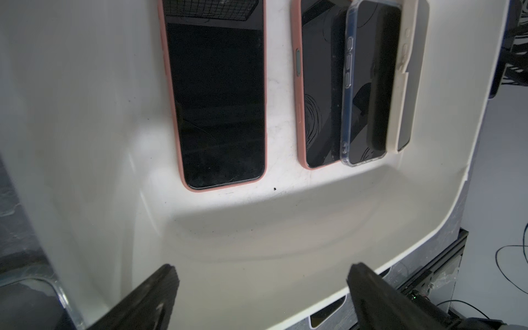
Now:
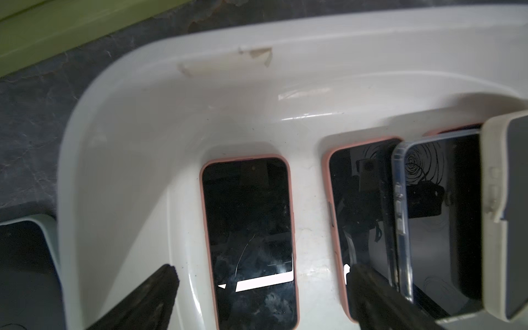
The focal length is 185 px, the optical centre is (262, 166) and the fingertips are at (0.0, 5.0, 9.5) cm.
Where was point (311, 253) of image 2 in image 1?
[277, 107]
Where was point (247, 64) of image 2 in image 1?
out of view
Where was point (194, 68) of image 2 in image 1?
out of view
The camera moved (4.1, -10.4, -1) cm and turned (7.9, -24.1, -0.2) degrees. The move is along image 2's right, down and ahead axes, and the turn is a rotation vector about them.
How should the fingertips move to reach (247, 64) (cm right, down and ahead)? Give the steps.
Same point in image 1: out of view, so can't triangulate
Depth by eye ~ 8.7 cm
Right of the camera ~ -0.7 cm
Down from the camera ~ -4.6 cm
From the fingertips = (right, down, depth) - fingertips = (-0.7, -4.6, 8.7) - (0.0, 5.0, 9.5) = (-0.7, -9.6, -0.8) cm
If I closed now, would that point be between the fingertips? no
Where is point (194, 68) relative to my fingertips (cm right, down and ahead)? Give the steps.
Same point in image 1: out of view, so can't triangulate
Depth by eye ~ 8.4 cm
Right of the camera ~ -3.1 cm
Down from the camera ~ -4.2 cm
From the fingertips = (right, down, depth) - fingertips = (-3.1, -4.2, 8.4) - (0.0, 5.0, 9.5) = (-3.1, -9.2, -1.1) cm
If I closed now, would that point be between the fingertips? no
